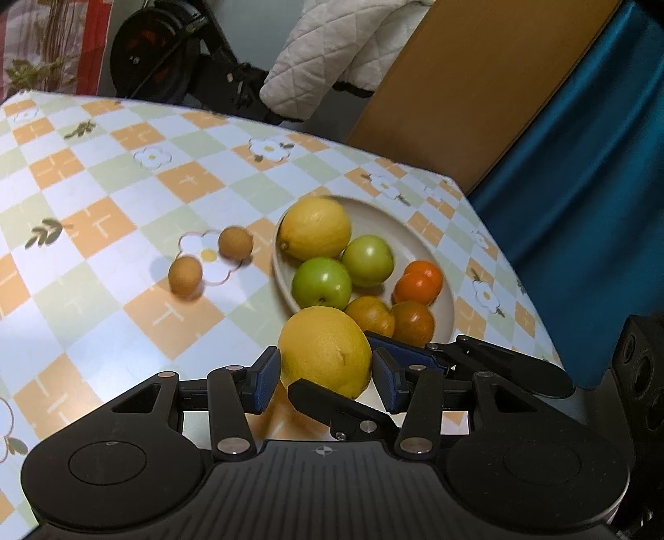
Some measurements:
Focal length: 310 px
The vertical direction in the picture that takes the yellow lemon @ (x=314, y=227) to the brown board @ (x=480, y=66) is up.
In terms of distance from the viewer, the yellow lemon is, compared with the brown board @ (x=480, y=66), closer.
The side of the image the yellow lemon must move toward to reach the brown board @ (x=480, y=66) is the right.
